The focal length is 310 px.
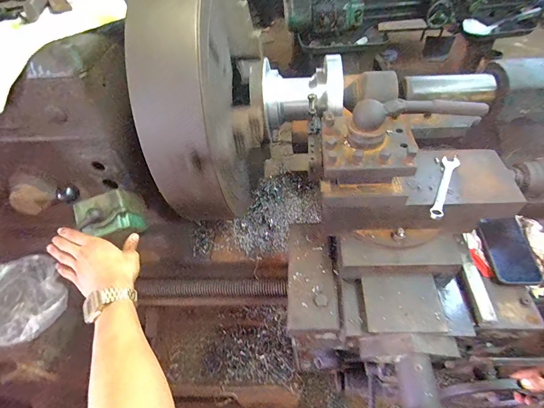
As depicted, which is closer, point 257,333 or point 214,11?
point 214,11

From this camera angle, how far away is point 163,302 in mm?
791

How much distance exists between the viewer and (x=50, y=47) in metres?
0.47

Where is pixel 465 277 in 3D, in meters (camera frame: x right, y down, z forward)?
(0.354, 0.135, 0.548)

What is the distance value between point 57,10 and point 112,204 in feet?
1.13

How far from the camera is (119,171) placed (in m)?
0.60

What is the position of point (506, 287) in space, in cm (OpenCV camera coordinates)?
(43.7, 15.5, 55.3)

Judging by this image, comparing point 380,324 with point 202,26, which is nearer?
point 202,26

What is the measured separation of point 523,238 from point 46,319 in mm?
989

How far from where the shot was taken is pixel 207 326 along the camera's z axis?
1024 mm

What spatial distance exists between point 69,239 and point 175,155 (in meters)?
0.20

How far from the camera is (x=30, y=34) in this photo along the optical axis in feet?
1.70

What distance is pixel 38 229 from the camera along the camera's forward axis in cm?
73.5

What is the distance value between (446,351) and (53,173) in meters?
0.78

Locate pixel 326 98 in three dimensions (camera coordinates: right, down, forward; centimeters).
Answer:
(10.4, -20.0, 58.4)

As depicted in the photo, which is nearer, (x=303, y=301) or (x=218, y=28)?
(x=218, y=28)

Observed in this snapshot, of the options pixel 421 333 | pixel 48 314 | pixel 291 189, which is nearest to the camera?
pixel 421 333

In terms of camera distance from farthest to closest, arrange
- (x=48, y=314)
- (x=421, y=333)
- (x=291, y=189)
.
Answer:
1. (x=291, y=189)
2. (x=48, y=314)
3. (x=421, y=333)

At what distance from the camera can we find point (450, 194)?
51.7 cm

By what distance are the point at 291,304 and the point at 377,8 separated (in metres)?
2.48

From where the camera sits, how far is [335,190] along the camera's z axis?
51.4 cm

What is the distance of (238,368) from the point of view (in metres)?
0.93

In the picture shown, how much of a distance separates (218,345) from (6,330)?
0.52 meters
